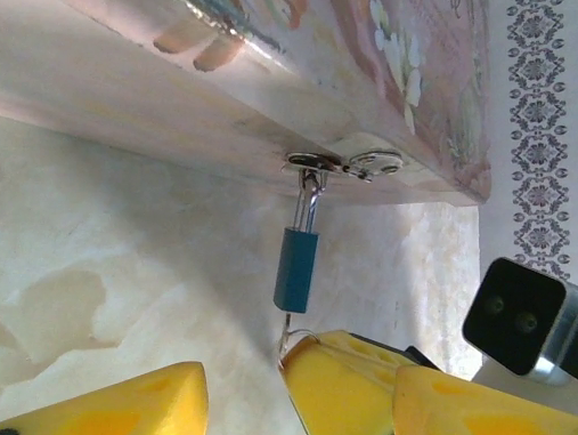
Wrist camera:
**Question:** Between the surface at [535, 338] and the surface at [351, 218], how much farther out is the latter? Reply in plain English.
**Answer:** The depth of the surface at [351, 218] exceeds that of the surface at [535, 338] by 0.114 meters.

**Question:** The surface at [416, 258] further away than the surface at [479, 102]?
**Answer:** Yes

**Question:** Which of these two is further from the camera: the surface at [53, 147], the surface at [346, 256]? Reply in plain English.
**Answer:** In terms of distance to the camera, between the surface at [53, 147] and the surface at [346, 256] the larger belongs to the surface at [346, 256].

**Question:** Say the depth of the surface at [530, 220]. Reply in plain English.
**Answer:** Relative to the camera, the surface at [530, 220] sits at a depth of 0.636 meters.

**Question:** How far off is the surface at [535, 338] from the surface at [479, 102]? Reply in plain English.
**Answer:** Measured in 3D, the distance from the surface at [479, 102] to the surface at [535, 338] is 0.106 meters.

